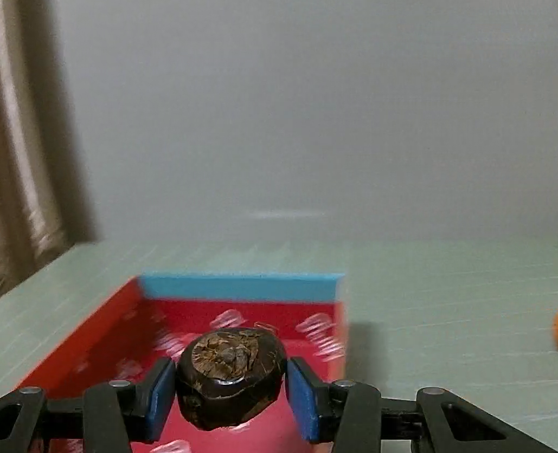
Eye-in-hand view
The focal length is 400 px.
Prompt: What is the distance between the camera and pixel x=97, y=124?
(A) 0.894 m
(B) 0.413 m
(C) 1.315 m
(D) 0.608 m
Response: D

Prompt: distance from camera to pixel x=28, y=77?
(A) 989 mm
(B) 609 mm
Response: B

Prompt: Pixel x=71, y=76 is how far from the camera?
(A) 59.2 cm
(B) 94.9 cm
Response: A

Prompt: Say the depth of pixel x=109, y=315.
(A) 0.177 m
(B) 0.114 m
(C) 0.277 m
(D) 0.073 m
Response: C

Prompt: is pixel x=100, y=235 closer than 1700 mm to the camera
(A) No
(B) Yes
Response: B

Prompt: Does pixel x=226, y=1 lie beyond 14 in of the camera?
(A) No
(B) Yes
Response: B

